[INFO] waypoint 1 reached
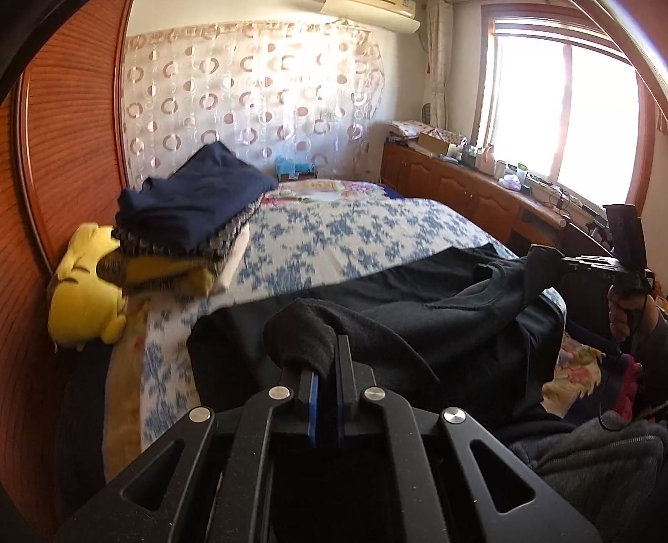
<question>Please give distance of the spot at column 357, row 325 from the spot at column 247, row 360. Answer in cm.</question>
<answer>10.6</answer>
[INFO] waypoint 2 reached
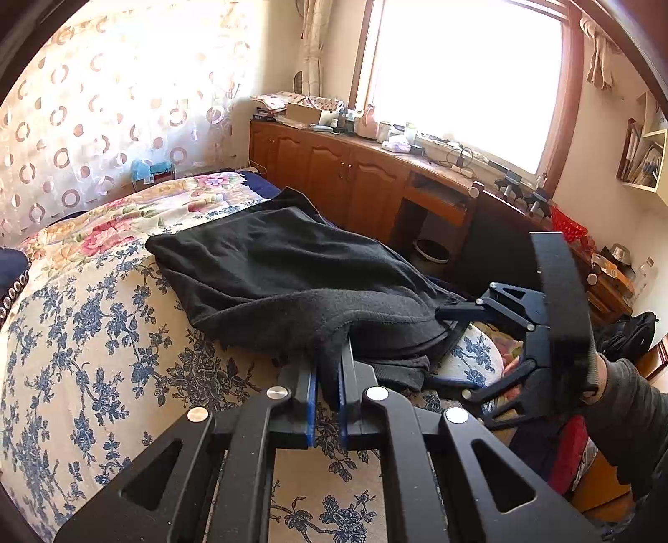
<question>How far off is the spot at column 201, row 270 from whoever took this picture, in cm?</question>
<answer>24.3</answer>
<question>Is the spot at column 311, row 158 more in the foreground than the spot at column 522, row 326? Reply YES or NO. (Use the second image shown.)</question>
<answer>NO</answer>
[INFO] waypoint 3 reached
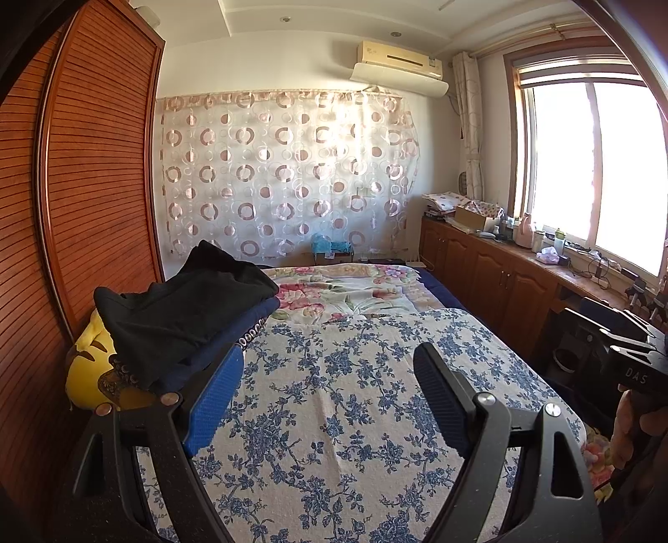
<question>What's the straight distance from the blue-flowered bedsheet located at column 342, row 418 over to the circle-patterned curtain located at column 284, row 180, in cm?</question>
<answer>193.6</answer>
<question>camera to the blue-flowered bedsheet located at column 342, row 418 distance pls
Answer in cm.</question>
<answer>31.1</answer>
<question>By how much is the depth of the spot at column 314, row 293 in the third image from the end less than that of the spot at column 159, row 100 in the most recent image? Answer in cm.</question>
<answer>107.9</answer>
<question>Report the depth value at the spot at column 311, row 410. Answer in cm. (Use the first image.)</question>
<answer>7.0</answer>
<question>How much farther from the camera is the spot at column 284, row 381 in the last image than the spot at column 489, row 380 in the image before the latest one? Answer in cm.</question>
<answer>15.5</answer>
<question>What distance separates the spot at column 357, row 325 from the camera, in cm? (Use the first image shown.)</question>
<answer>14.6</answer>
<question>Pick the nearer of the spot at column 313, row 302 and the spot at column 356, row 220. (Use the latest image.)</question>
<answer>spot at column 313, row 302</answer>
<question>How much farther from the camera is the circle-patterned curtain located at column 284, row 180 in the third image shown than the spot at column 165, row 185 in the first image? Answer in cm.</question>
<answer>163.3</answer>
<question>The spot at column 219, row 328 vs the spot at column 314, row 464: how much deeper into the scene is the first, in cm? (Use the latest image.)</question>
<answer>7.9</answer>
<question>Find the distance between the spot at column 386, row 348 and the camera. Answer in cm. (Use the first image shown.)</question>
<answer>14.9</answer>
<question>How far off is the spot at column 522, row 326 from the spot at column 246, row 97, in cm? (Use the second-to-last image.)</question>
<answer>221.8</answer>
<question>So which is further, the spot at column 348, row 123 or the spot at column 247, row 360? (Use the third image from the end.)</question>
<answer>spot at column 348, row 123</answer>
